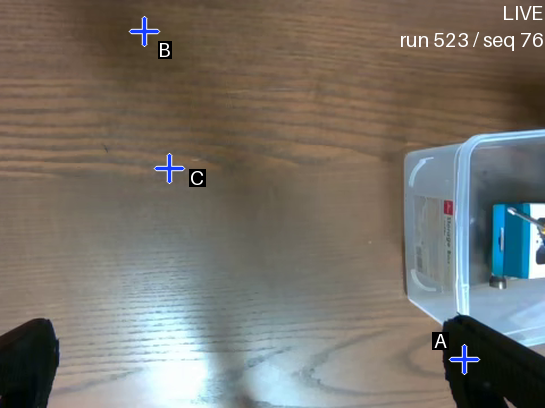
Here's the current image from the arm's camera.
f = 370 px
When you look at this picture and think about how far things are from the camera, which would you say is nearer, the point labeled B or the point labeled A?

The point labeled A

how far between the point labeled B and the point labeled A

33.2 cm

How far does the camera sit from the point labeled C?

32.8 cm

